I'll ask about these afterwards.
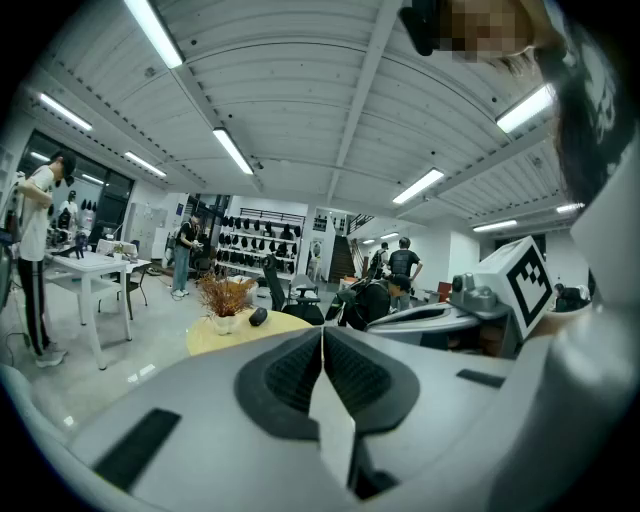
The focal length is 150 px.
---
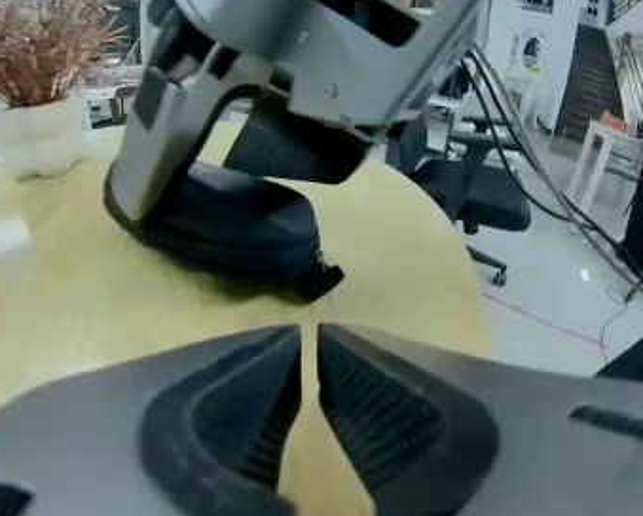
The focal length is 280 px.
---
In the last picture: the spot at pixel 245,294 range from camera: 0.16 meters
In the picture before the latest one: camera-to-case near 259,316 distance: 0.67 meters
